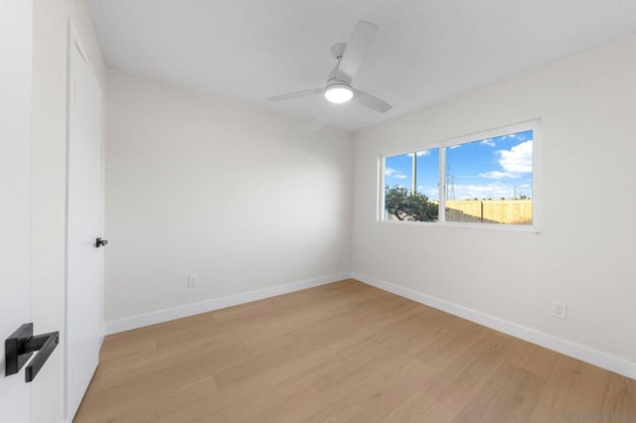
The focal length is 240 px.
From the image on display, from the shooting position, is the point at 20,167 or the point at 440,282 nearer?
the point at 20,167

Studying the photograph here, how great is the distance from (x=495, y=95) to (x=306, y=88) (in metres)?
1.89

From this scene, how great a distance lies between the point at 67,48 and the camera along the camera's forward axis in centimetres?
119

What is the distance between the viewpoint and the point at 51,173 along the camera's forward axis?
3.39 ft

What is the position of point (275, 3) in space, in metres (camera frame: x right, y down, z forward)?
(-0.27, -1.31, 1.52)

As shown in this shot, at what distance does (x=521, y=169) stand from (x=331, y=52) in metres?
2.09

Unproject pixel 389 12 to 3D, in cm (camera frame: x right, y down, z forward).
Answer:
(46, -129, 157)

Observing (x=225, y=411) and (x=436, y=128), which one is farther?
(x=436, y=128)

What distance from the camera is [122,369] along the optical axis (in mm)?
1758

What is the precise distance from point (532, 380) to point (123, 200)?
3.63 meters

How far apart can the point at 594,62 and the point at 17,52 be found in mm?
3216

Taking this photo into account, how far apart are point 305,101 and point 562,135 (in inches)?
96.4

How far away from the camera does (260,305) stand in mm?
2922

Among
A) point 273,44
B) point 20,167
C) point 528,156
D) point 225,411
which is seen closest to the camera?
point 20,167

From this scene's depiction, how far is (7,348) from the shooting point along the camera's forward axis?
0.45 meters

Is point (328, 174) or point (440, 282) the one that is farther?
point (328, 174)

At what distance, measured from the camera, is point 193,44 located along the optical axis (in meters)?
1.90

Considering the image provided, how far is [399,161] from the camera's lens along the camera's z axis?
3.50 m

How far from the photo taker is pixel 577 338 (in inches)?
76.5

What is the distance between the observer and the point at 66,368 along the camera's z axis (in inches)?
47.5

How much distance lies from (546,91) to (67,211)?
3.50m

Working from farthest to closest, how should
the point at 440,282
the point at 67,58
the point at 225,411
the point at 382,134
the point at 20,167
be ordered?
the point at 382,134, the point at 440,282, the point at 225,411, the point at 67,58, the point at 20,167

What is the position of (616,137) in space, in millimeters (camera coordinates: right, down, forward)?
(2217, -550, 1797)
